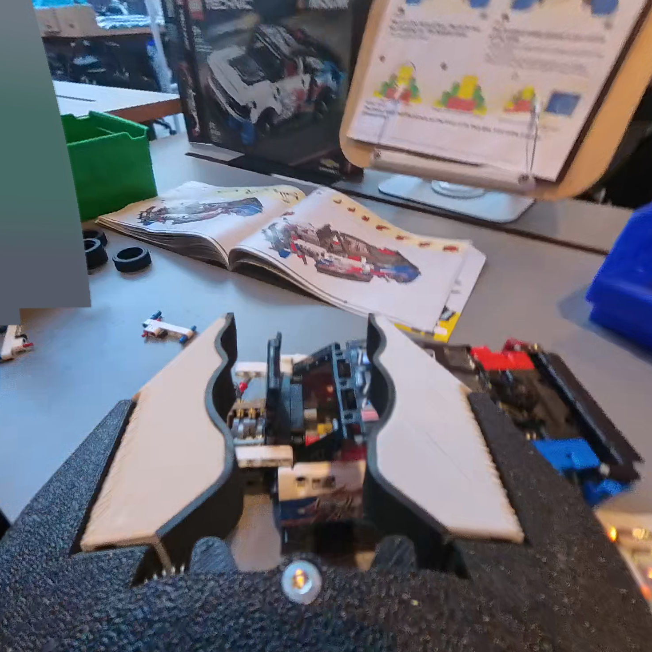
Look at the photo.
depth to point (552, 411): 8.8 in
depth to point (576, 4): 17.5 in
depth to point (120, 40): 112.2 in
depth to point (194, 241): 17.2 in
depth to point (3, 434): 9.9 in
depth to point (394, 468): 2.9 in
